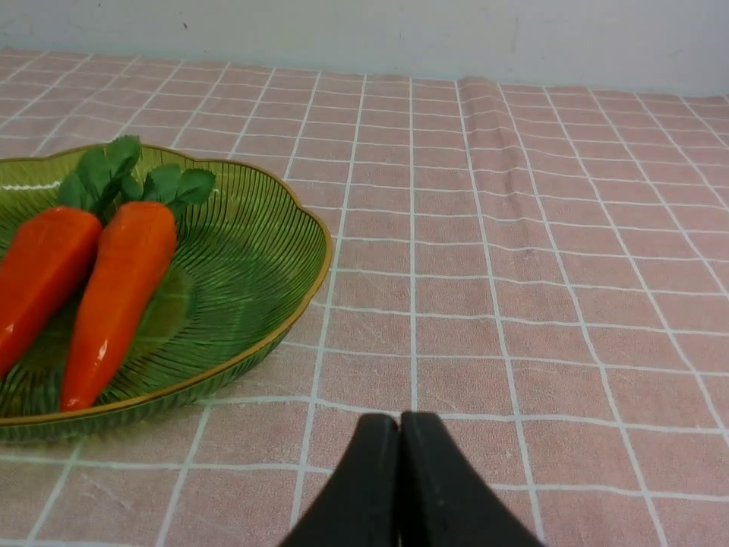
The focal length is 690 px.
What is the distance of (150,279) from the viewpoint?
36.0 cm

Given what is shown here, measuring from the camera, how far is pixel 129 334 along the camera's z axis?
33.3 cm

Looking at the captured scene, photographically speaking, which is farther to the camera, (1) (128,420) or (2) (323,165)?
(2) (323,165)

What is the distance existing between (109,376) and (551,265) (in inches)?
10.66

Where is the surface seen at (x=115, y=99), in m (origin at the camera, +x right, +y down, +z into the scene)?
(-0.216, -0.151, 0.609)

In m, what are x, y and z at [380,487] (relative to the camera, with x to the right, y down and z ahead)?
(0.002, 0.028, 0.089)

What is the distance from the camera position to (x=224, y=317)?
374 millimetres

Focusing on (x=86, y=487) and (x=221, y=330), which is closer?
(x=86, y=487)

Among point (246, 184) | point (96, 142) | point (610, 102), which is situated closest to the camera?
point (246, 184)

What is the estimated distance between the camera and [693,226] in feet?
1.62

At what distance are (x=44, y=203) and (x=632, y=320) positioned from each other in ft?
1.17

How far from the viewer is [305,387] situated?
33.2 centimetres

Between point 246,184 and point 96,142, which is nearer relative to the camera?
point 246,184

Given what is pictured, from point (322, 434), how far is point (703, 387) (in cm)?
19.6

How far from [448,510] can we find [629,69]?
2.351ft

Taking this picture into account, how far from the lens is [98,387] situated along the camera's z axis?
30.9 cm

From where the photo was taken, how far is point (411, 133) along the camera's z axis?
23.44 inches

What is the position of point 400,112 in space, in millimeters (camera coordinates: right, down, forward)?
(33, -148, 633)

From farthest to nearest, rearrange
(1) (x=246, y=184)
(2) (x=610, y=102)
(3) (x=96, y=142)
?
(2) (x=610, y=102)
(3) (x=96, y=142)
(1) (x=246, y=184)

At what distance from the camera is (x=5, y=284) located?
1.107ft

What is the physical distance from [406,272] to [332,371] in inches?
4.06

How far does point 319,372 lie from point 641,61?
0.54 meters

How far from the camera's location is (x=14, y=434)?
0.877 ft
